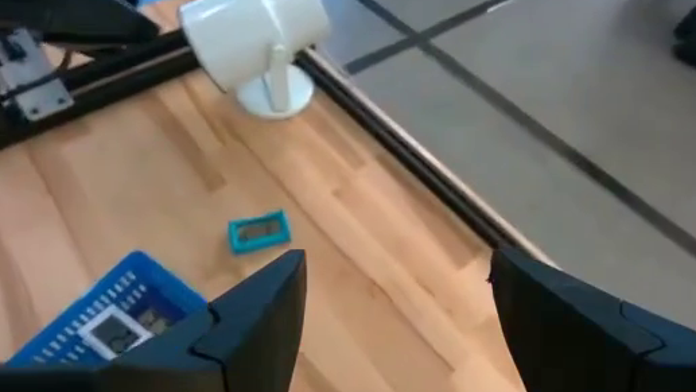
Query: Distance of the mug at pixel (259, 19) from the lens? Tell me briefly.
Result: Roughly 483 mm from the viewpoint.
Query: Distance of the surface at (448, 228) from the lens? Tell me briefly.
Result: Roughly 501 mm from the viewpoint.
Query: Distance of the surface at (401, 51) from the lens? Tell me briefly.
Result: Roughly 2144 mm from the viewpoint.
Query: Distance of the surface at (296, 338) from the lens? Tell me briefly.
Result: Roughly 96 mm from the viewpoint.
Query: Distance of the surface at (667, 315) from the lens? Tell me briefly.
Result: Roughly 1387 mm from the viewpoint.
